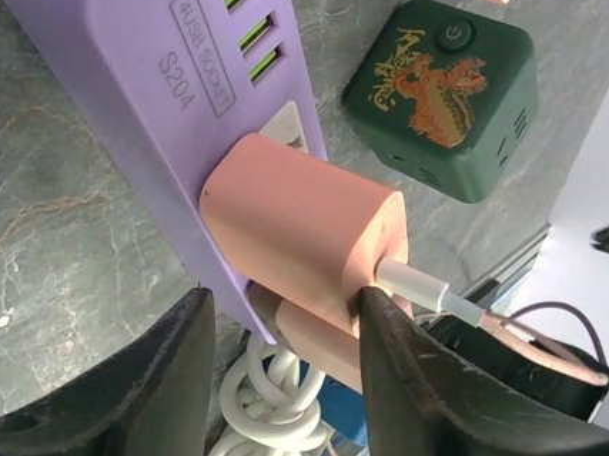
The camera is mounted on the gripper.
**Facing the same way as the lens, would the dark green cube located at (442, 86) be off to your right or left?**
right

**If the image were cropped to keep only x < width / 2, would the dark green cube located at (442, 86) be cut out?**
yes

